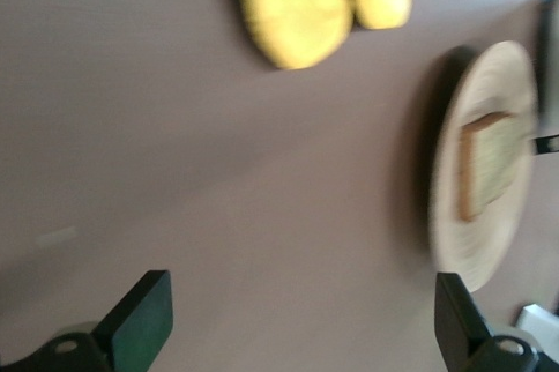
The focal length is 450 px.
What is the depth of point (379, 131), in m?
0.40
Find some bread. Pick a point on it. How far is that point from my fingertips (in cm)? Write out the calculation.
Where the fingertips would meet: pixel (303, 299), depth ≈ 16.4 cm
Bread: pixel (491, 142), depth ≈ 54.8 cm
Ahead = object depth − fingertip depth = 54.8 − 16.4 = 38.4 cm
Right of the fingertips ≈ 20.6 cm
Down from the fingertips ≈ -4.6 cm
Total distance = √(ahead² + right² + down²) = √(38.4² + 20.6² + (-4.6)²) = 43.8 cm
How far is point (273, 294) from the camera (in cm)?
32.0
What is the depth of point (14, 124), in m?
0.18
